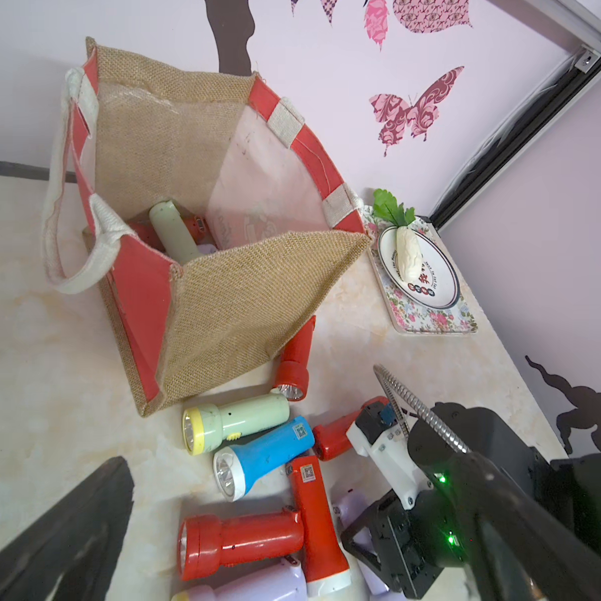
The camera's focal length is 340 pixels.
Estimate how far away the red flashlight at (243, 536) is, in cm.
32.1
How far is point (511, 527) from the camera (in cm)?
7.6
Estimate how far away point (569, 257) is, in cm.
67.7
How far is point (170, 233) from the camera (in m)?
0.420
